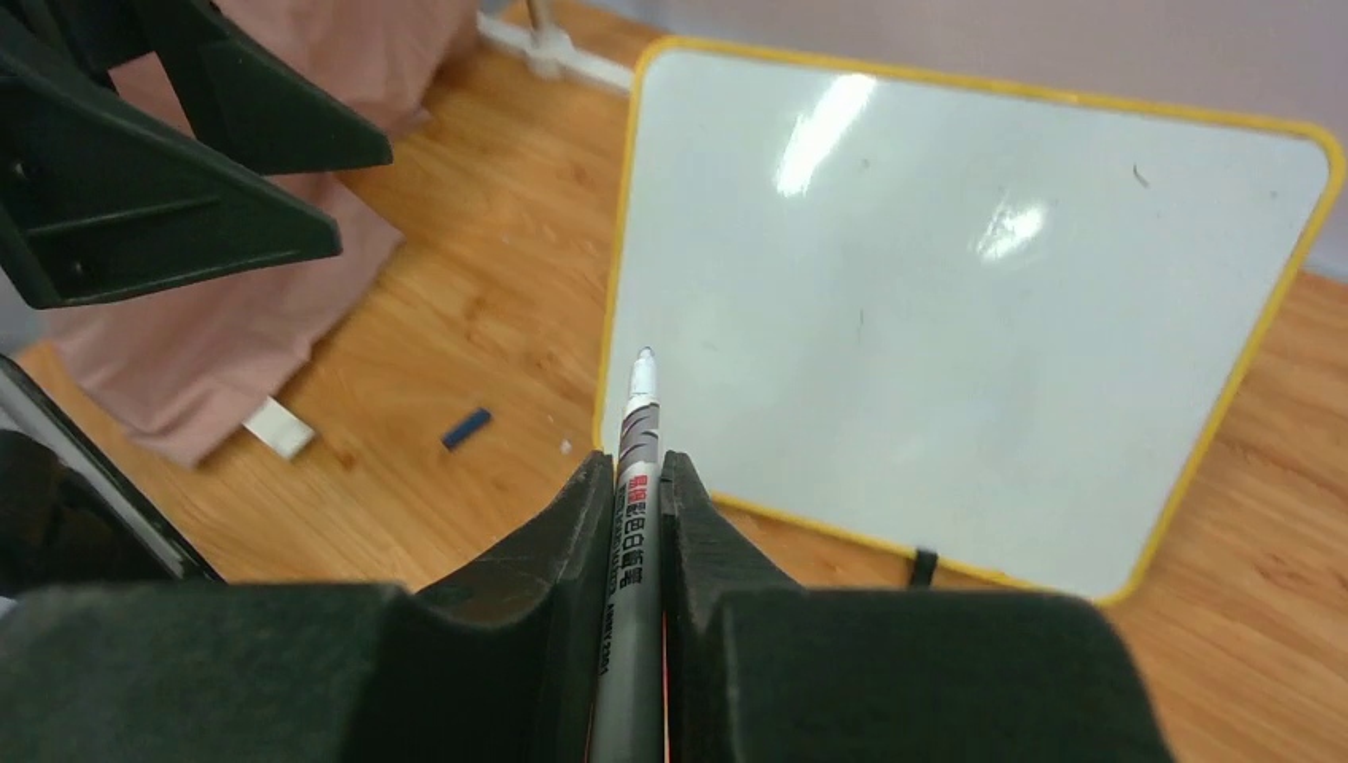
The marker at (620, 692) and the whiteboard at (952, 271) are 0.338 meters apart.
